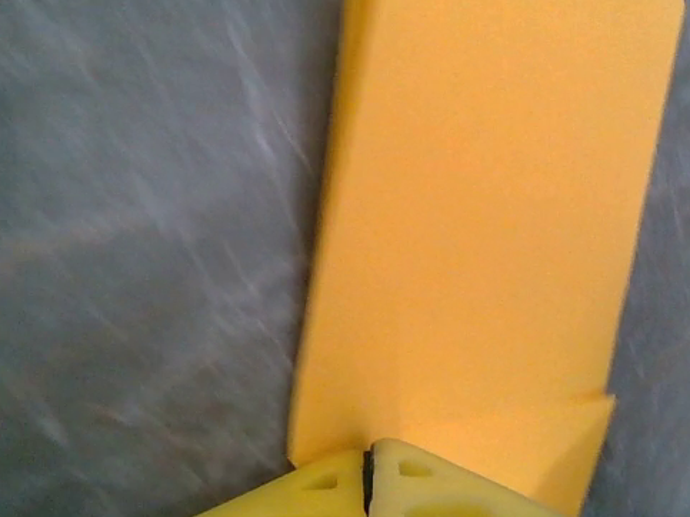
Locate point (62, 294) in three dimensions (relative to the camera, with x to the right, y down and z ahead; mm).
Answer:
(-31, 4, 64)

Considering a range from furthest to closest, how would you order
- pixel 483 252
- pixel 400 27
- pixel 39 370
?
pixel 483 252 > pixel 400 27 > pixel 39 370

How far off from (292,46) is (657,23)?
105mm

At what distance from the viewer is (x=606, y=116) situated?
127 mm

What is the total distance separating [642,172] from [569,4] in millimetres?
55

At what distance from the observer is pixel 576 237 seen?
12.6cm

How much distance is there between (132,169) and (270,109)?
0.021 meters

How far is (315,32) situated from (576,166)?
0.070 m

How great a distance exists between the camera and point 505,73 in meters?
0.100

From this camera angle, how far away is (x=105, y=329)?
0.067m

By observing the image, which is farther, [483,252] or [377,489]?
[483,252]

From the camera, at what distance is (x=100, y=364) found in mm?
67

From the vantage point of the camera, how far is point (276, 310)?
0.267ft

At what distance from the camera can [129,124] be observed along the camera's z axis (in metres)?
0.066

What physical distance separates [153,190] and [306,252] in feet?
0.079

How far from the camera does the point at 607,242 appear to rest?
5.36 inches

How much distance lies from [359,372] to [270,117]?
0.135ft

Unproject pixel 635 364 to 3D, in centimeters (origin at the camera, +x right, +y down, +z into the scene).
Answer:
(8.6, 3.2, 16.1)

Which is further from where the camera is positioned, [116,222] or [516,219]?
[516,219]

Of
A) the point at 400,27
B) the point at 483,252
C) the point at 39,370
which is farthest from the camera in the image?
the point at 483,252

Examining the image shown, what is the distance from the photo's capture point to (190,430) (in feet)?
0.246

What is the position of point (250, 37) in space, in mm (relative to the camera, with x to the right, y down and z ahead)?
(-12, -29, 74)

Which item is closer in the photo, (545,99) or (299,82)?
(299,82)
